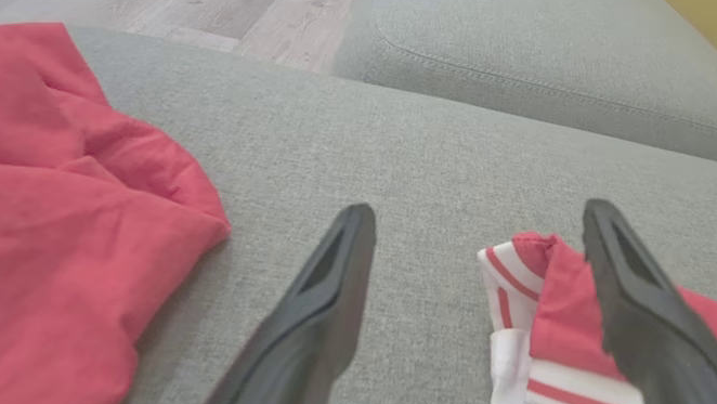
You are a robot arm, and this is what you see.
The camera depth at point <208, 130> is 29.9 cm.
Of point <562, 156> and point <375, 379>, the one nearer the lens is point <375, 379>.
Going straight from point <208, 130> to point <504, 138> covers 18.0 cm.
The camera is separated from point <504, 138> by 34.4 cm.
Measured from the camera, the farther of point <503, 44> and point <125, 167> is point <503, 44>.
Point <621, 60> sits 55.6 cm from the camera.
Straight-line distance, point <125, 167> to point <375, 379>: 13.1 cm.
